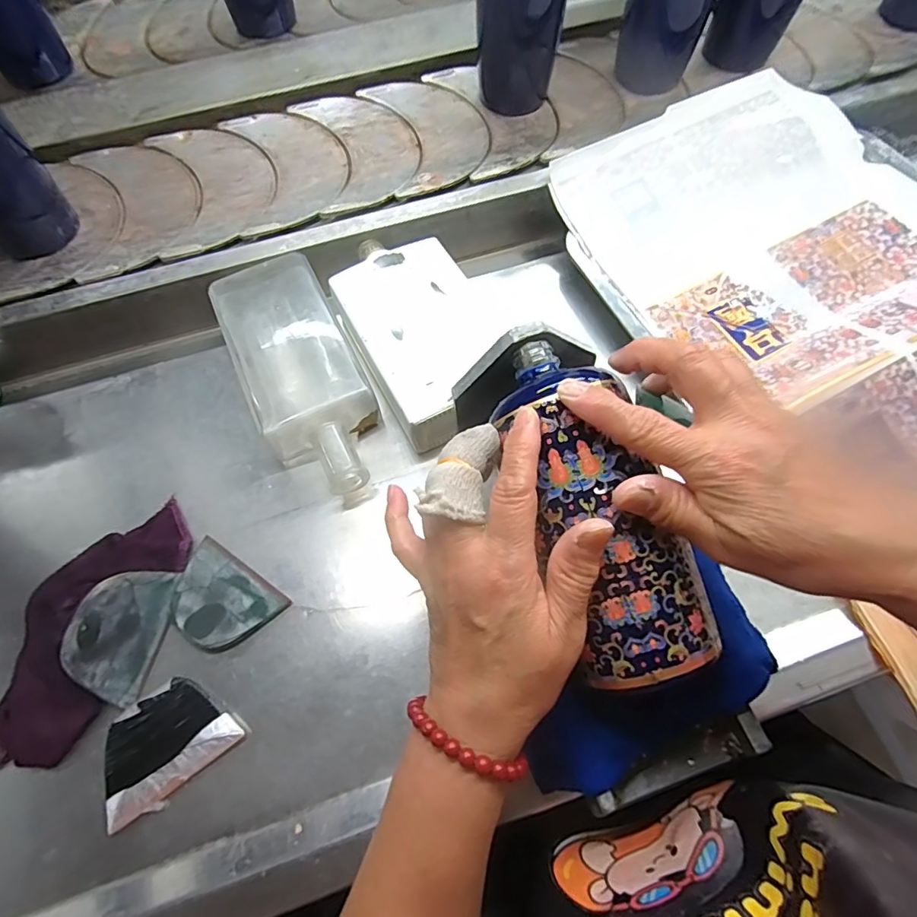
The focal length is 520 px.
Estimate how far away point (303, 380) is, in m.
0.399
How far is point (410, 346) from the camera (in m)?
0.412
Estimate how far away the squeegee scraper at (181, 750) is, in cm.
32.8
